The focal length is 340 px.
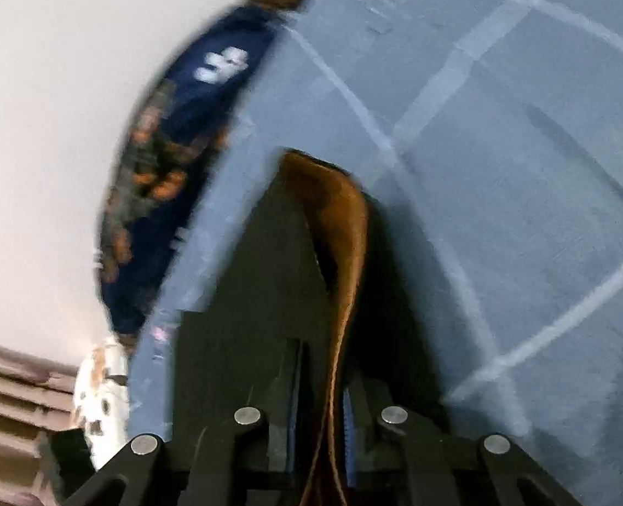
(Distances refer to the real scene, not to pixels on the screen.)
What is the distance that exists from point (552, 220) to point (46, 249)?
1.00 meters

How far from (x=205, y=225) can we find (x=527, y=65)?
0.41 m

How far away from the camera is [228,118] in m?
0.45

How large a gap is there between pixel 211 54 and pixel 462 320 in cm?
51.4

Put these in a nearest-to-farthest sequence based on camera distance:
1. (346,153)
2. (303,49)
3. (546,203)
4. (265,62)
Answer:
1. (546,203)
2. (346,153)
3. (303,49)
4. (265,62)

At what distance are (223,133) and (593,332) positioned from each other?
1.588ft

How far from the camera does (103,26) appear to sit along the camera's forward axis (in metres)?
0.41

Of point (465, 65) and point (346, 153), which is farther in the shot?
point (346, 153)

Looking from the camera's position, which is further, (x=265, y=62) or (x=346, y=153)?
(x=265, y=62)

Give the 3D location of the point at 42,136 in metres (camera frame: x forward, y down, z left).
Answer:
(0.511, -0.251, 0.564)

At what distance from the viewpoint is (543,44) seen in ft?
0.34

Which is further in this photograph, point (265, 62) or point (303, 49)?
point (265, 62)

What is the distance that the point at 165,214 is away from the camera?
49.8 cm

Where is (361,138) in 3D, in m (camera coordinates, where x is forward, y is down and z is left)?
(0.202, -0.071, -0.031)

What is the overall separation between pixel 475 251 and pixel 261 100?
36.5cm

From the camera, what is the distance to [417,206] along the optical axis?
0.15 metres

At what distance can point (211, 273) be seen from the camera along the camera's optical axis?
1.213ft

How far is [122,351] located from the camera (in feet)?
2.83

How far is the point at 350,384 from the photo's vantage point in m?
0.09

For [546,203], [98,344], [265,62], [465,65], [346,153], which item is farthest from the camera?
[98,344]

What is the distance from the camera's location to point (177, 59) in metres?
0.47

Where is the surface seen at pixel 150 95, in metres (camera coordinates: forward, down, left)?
(0.493, -0.276, 0.280)

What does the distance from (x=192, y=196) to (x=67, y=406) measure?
43.95 inches
